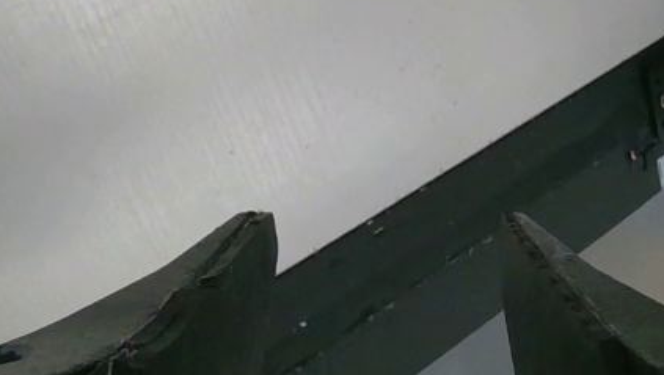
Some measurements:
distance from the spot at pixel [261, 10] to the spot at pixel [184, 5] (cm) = 4.2
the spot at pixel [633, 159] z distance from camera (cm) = 54.9
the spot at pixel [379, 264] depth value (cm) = 45.4
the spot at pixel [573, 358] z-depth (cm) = 8.8
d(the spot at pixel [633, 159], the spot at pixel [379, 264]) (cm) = 25.2
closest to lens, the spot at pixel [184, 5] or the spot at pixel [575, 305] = spot at pixel [575, 305]
